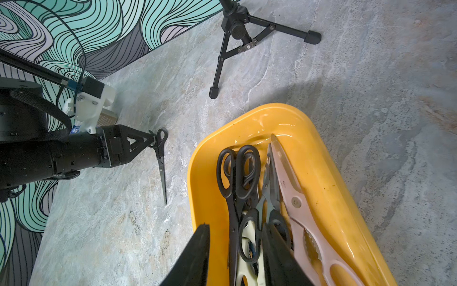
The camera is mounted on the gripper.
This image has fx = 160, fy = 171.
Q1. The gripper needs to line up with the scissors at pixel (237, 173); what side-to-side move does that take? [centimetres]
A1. right: 0.6 centimeters

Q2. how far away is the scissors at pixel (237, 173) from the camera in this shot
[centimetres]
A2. 21.2 centimeters

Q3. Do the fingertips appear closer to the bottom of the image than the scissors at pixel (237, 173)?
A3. yes

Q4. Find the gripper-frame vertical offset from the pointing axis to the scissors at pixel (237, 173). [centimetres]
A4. down: 4.3 centimeters

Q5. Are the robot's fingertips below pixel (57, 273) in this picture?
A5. no

